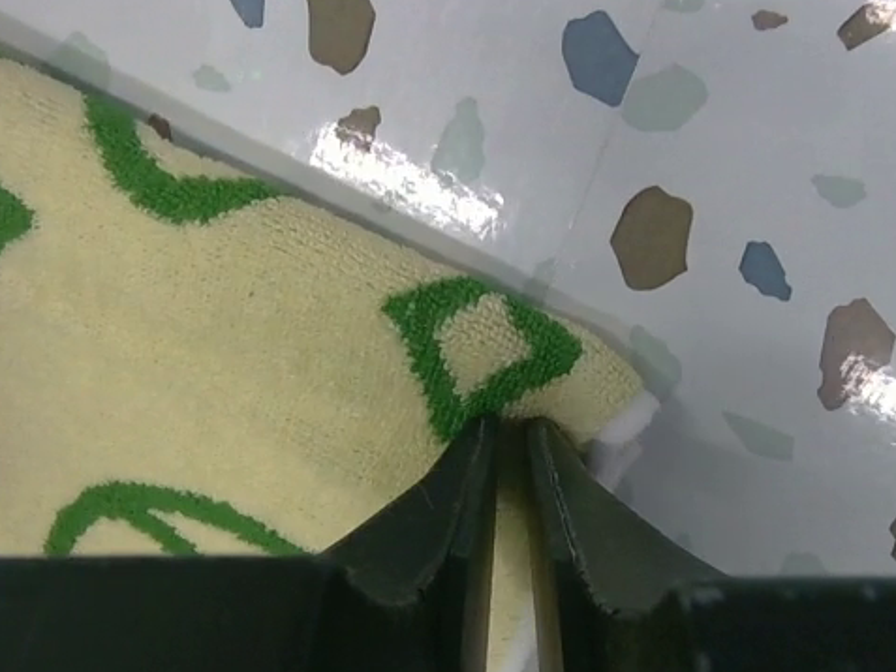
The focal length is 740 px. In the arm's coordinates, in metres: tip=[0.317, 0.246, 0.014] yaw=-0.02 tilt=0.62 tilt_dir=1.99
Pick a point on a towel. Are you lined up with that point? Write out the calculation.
Towel: pixel (160, 355)
Spot straight below the gripper: (509, 436)
Offset right in the picture ≈ -0.075 m
Offset up in the picture ≈ 0.012 m
Picture right, in the arm's axes = (cos(yaw), sin(yaw)) = (cos(-0.02), sin(-0.02)) = (1.000, -0.020)
Picture up, in the arm's axes = (-sin(yaw), cos(yaw)) = (0.020, 1.000)
Move = offset right × picture right + offset up × picture up = -0.075 × (1.000, -0.020) + 0.012 × (0.020, 1.000) = (-0.075, 0.013) m
New position = tip + move = (0.317, 0.246) + (-0.075, 0.013) = (0.242, 0.259) m
Length of the move = √((-0.075)² + 0.013²) = 0.076 m
Lined up (within 0.02 m)? 0.076 ≥ 0.02, so no
